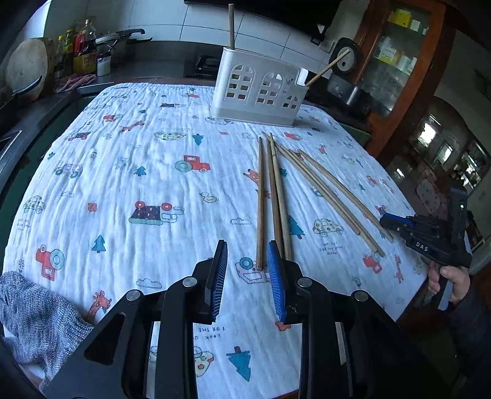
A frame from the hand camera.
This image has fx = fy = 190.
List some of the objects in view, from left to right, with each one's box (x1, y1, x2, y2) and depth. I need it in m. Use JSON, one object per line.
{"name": "wooden chopstick", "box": [256, 137, 265, 270], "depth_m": 0.174}
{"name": "wooden chopstick", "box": [267, 139, 284, 258], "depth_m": 0.197}
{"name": "wooden chopstick", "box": [270, 133, 293, 260], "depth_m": 0.213}
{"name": "wooden chopstick", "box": [299, 149, 393, 242], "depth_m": 0.311}
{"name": "black kitchen appliance", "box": [326, 73, 373, 118], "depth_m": 0.897}

